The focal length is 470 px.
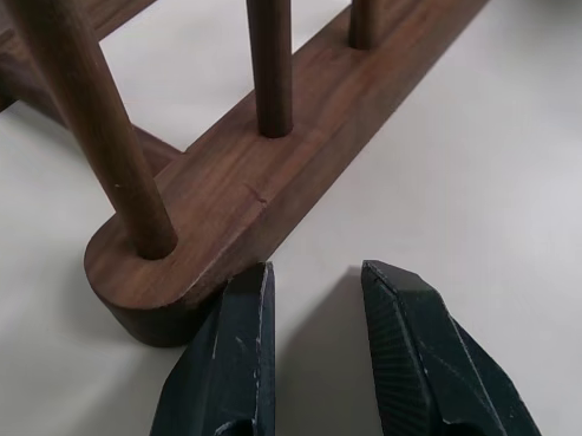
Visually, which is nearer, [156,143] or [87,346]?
[87,346]

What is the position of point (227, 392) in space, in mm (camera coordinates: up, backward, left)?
(-23, -60, 8)

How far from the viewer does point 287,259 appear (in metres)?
0.11

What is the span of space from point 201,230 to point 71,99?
3.6cm

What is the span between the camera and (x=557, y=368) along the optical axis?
9.4 cm

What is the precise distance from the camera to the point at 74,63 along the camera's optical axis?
59mm

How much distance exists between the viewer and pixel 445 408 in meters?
0.06

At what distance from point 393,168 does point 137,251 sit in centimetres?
7.1

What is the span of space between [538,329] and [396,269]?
0.112ft

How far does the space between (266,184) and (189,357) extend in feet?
0.13

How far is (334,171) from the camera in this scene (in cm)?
11.8

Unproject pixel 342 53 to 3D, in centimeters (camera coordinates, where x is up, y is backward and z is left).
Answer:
(4.3, -12.3, -1.3)

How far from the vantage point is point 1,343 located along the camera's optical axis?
0.10 metres

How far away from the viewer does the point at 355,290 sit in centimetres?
10.5

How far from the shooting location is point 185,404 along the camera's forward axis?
6.1 cm

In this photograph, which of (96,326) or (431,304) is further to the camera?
(96,326)

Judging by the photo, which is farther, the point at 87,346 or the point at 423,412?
the point at 87,346

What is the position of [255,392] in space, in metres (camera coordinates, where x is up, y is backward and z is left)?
(-0.023, -0.060, 0.005)

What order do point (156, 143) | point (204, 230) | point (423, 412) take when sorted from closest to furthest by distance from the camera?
point (423, 412) < point (204, 230) < point (156, 143)

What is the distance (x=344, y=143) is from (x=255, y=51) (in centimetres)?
3.3

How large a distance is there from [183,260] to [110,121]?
3.0 cm

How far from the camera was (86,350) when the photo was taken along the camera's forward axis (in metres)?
0.10

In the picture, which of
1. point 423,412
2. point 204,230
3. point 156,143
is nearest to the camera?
point 423,412
